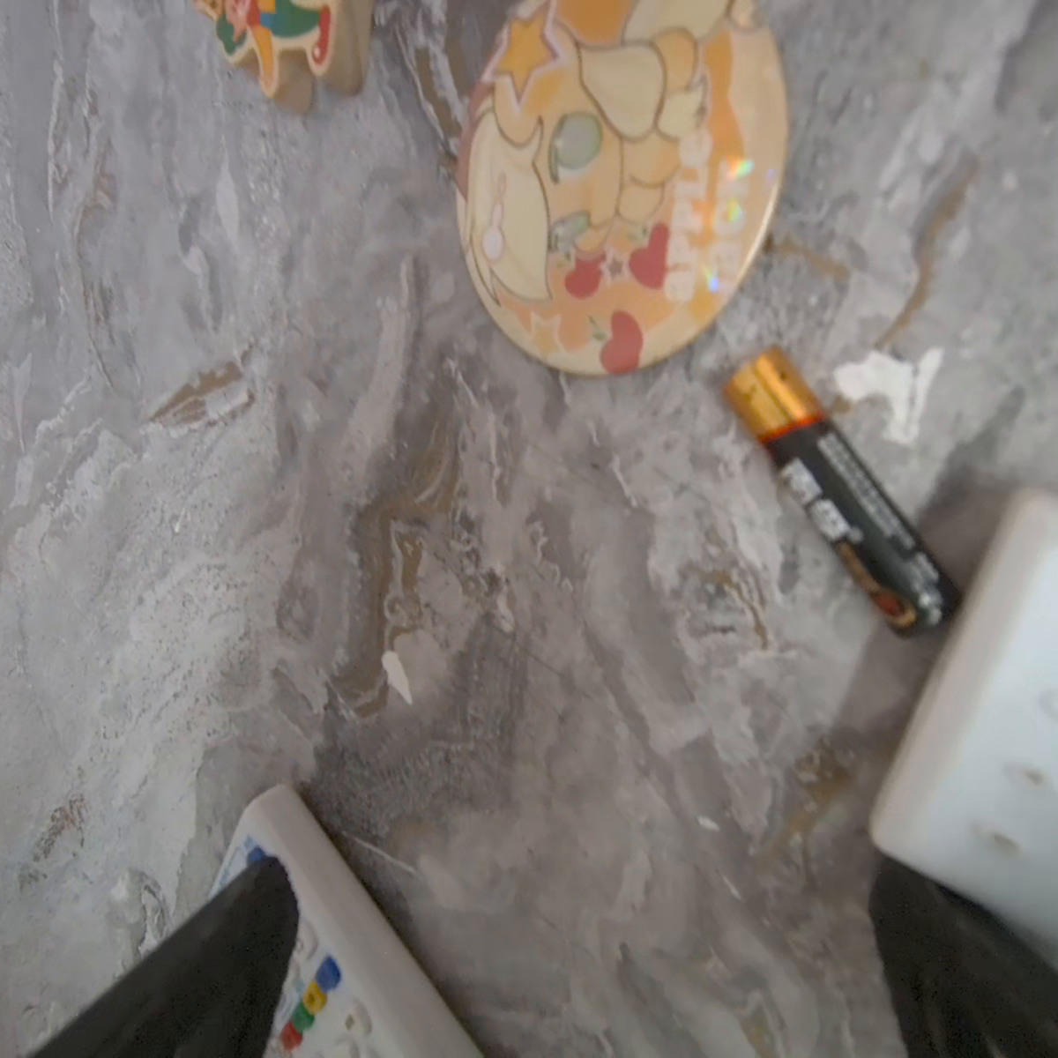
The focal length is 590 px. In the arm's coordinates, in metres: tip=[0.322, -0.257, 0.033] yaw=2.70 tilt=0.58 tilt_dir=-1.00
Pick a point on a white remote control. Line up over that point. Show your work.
White remote control: pixel (361, 1004)
Spot straight below the gripper: (640, 802)
Gap right in the picture ≈ -0.063 m
Gap up in the picture ≈ -0.057 m
Picture right, in the arm's axes = (cos(yaw), sin(yaw)) = (cos(2.70), sin(2.70)) = (-0.904, 0.427)
Picture up, in the arm's axes = (-sin(yaw), cos(yaw)) = (-0.427, -0.904)
Move = gap right × picture right + gap up × picture up = -0.063 × (-0.904, 0.427) + (-0.057) × (-0.427, -0.904) = (0.081, 0.025) m
Target = tip + move = (0.322, -0.257) + (0.081, 0.025) = (0.403, -0.232) m
Distance to move = √(0.081² + 0.025²) = 0.085 m
Lined up already (within 0.02 m)? 0.085 ≥ 0.02, so no
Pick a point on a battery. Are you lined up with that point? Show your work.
Battery: pixel (825, 475)
Spot straight below the gripper: (640, 802)
Gap right in the picture ≈ 0.031 m
Gap up in the picture ≈ 0.061 m
Picture right, in the arm's axes = (cos(yaw), sin(yaw)) = (cos(2.70), sin(2.70)) = (-0.904, 0.427)
Picture up, in the arm's axes = (-sin(yaw), cos(yaw)) = (-0.427, -0.904)
Move = gap right × picture right + gap up × picture up = 0.031 × (-0.904, 0.427) + 0.061 × (-0.427, -0.904) = (-0.054, -0.042) m
Target = tip + move = (0.322, -0.257) + (-0.054, -0.042) = (0.268, -0.299) m
Distance to move = √((-0.054)² + (-0.042)²) = 0.068 m
Lined up (within 0.02 m)? 0.068 ≥ 0.02, so no
